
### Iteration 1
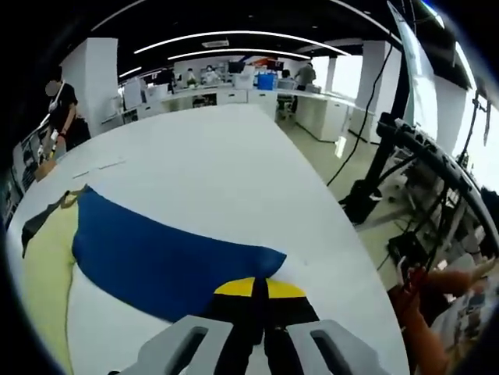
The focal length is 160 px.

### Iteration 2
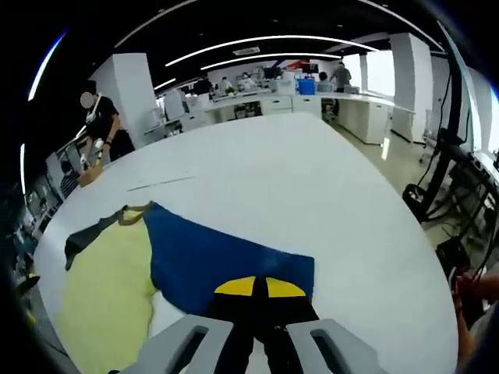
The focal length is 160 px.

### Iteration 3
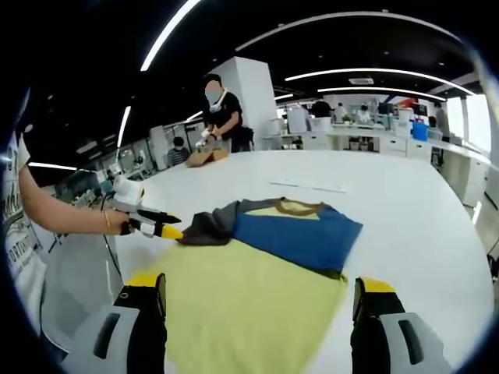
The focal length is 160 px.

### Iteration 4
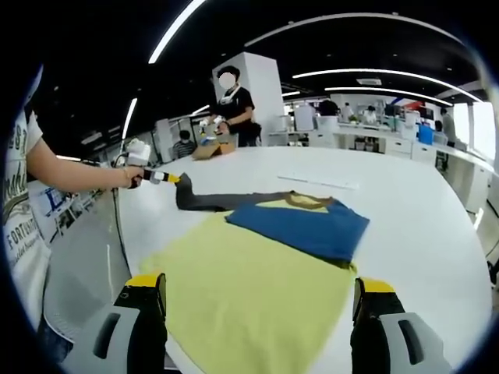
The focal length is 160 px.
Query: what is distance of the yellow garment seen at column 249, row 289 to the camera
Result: 8.8 inches.
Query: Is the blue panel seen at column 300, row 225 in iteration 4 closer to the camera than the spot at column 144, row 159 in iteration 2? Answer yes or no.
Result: Yes.
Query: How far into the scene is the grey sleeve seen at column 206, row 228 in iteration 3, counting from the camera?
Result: 14.5 inches.
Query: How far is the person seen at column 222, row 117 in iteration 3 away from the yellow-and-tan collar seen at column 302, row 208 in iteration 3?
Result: 55.6 inches.
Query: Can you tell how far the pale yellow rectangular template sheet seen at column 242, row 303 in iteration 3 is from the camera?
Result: 8.0 inches.
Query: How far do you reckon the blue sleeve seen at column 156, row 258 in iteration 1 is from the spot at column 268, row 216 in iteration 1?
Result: 5.8 inches.
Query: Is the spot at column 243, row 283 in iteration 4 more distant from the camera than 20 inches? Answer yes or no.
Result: No.
